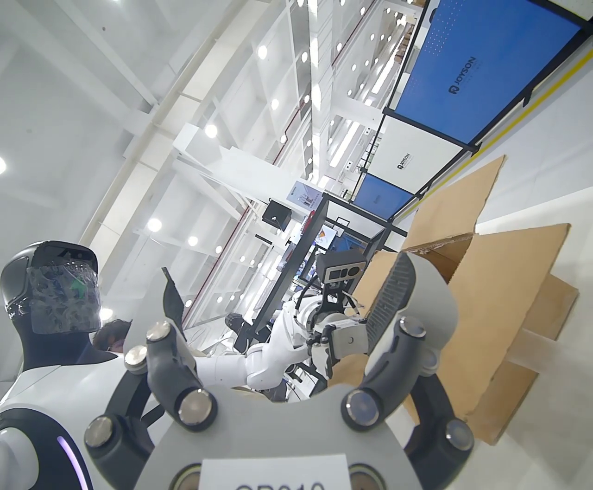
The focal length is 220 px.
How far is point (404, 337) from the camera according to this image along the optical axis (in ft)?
0.232

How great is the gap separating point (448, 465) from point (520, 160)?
236.3cm

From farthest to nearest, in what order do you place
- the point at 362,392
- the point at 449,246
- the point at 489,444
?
1. the point at 449,246
2. the point at 489,444
3. the point at 362,392

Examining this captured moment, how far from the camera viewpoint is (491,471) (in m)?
0.251

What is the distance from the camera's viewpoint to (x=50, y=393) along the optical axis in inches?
12.77

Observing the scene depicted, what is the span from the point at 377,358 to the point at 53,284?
0.590 metres

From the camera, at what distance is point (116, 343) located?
1.068m

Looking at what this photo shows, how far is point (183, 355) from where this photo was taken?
79mm

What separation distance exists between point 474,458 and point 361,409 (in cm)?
42.3

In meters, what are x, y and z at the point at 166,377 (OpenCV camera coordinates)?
(-0.036, 0.040, 0.067)

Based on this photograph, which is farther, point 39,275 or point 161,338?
point 39,275

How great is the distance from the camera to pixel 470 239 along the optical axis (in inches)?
11.93

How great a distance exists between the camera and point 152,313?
0.289 ft

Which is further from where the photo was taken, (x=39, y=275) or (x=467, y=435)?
(x=39, y=275)

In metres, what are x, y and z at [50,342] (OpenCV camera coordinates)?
(-0.434, 0.177, 0.390)

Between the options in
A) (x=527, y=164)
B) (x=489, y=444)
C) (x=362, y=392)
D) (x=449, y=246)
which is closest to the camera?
(x=362, y=392)

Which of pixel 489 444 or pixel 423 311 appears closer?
pixel 423 311

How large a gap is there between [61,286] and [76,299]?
0.122 ft

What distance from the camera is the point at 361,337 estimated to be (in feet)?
0.979

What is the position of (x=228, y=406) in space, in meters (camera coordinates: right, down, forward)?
(-0.016, 0.044, 0.061)

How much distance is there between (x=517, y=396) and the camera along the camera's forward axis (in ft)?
0.856

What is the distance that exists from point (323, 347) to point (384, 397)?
26.4cm

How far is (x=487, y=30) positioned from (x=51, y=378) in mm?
2871
